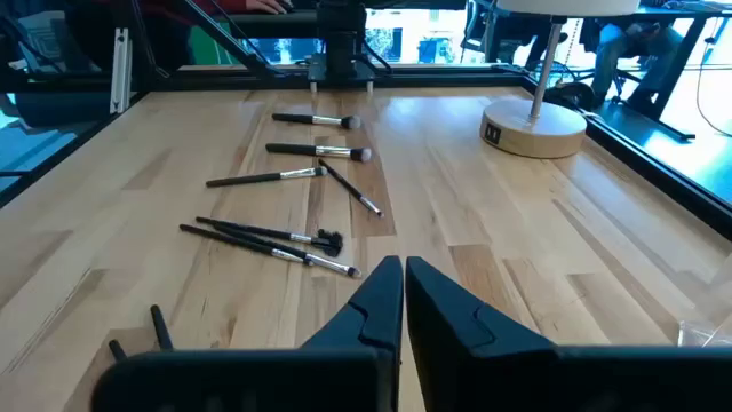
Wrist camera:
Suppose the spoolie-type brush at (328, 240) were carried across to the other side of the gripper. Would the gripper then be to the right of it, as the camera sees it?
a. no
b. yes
a.
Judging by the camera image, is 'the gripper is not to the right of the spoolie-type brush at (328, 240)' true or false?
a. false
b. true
a.
